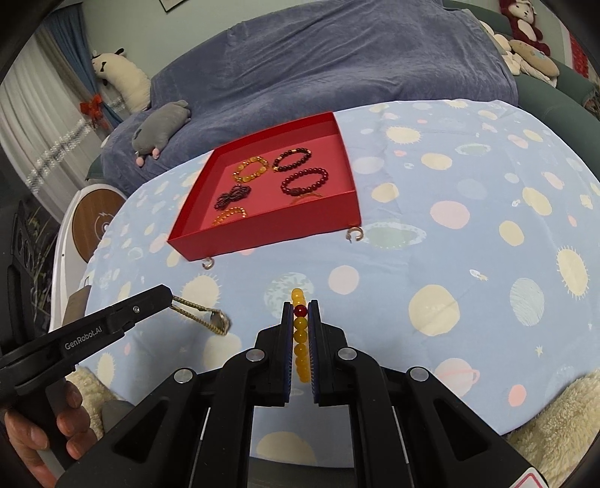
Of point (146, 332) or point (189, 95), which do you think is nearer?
point (146, 332)

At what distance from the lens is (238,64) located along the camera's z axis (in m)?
0.986

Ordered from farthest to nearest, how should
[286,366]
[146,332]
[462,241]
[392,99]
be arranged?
[392,99] → [146,332] → [462,241] → [286,366]

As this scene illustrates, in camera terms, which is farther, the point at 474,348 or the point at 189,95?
the point at 189,95

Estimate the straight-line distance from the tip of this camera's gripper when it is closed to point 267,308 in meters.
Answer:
0.103

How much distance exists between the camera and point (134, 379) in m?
0.215

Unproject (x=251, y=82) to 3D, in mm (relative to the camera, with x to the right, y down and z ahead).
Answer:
(-276, -948, 1017)

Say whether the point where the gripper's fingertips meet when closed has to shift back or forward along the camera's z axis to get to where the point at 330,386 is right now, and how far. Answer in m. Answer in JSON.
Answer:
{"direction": "back", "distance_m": 0.062}

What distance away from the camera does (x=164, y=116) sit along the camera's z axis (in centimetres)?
98.8

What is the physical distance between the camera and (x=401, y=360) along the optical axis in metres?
0.157

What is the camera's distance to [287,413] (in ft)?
0.518

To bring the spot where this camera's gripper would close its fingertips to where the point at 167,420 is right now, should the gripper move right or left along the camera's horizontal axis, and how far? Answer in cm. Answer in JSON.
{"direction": "left", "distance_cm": 3.8}

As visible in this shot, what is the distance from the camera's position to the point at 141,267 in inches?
13.54

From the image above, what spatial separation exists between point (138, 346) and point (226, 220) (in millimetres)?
228

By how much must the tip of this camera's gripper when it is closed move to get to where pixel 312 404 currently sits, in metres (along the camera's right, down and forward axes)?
(0.008, 0.084, 0.029)

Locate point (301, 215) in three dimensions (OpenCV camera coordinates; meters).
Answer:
(0.000, -0.038, 0.236)

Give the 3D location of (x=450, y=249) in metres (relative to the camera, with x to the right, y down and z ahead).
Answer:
(0.147, -0.003, 0.196)

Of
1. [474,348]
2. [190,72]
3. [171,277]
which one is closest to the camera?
[474,348]

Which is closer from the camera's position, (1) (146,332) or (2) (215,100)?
(1) (146,332)

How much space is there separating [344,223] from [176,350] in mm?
240

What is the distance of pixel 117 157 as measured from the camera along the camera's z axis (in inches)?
36.80

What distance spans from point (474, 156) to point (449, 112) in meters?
0.180

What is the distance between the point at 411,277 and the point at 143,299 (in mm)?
222

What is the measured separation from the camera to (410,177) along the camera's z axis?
26.9cm

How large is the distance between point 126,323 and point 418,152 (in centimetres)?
39.2

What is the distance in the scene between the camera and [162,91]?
114.6 centimetres

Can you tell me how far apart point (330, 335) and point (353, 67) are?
1228 mm
